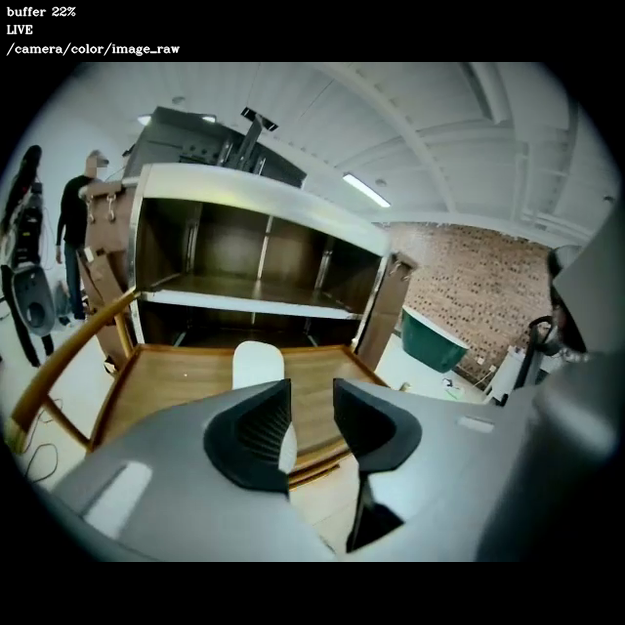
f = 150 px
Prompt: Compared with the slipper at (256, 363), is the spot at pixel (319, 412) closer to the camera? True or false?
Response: True.

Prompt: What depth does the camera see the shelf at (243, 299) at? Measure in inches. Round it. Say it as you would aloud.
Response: Sixteen inches.

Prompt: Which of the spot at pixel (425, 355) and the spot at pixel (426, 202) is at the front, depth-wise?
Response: The spot at pixel (425, 355).

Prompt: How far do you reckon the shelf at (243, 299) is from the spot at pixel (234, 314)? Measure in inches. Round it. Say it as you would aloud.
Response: Eighteen inches.

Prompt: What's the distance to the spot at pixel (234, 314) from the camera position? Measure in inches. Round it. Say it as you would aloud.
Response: Thirty-one inches.

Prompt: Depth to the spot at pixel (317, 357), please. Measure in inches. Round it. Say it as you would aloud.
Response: Eighteen inches.

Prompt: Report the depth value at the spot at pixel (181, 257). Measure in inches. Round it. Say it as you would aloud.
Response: Twenty inches.

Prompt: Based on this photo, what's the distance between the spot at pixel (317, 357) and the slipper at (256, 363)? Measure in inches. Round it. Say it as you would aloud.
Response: Eight inches.

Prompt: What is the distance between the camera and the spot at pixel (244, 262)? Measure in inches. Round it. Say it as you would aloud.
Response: Twenty-seven inches.

